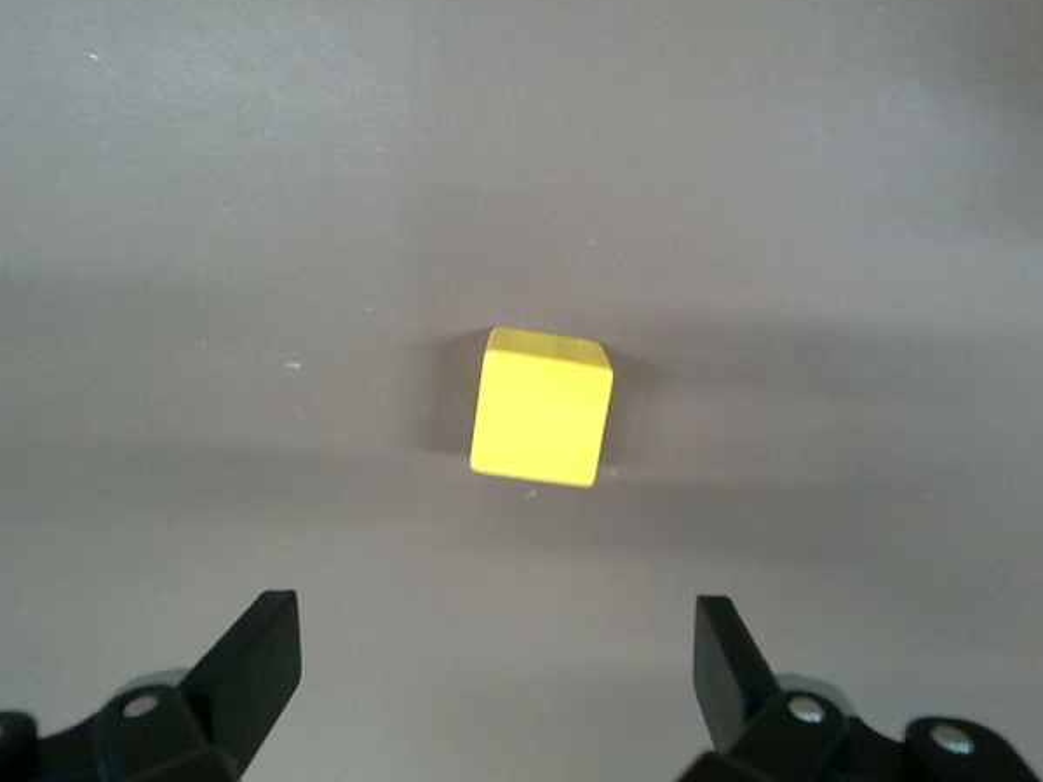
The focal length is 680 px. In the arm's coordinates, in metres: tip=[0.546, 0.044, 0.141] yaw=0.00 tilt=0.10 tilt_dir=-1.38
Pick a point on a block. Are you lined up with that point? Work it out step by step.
Block: at (540, 408)
Going straight down, the gripper lands at: (511, 465)
Gap right in the image: about 0.012 m
Gap up in the image: about 0.023 m
Image right, in the arm's axes = (cos(yaw), sin(yaw)) = (cos(0.00), sin(0.00)) = (1.000, 0.000)
Image up, in the arm's axes = (-sin(yaw), cos(yaw)) = (0.000, 1.000)
Move = gap right * image right + gap up * image up = 0.012 * (1.000, 0.000) + 0.023 * (0.000, 1.000) = (0.012, 0.023) m
Goal = tip + move = (0.546, 0.044) + (0.012, 0.023) = (0.558, 0.067) m
Distance to move = sqrt(0.012^2 + 0.023^2) = 0.026 m
Lined up (within 0.02 m)? 0.026 >= 0.02, so no
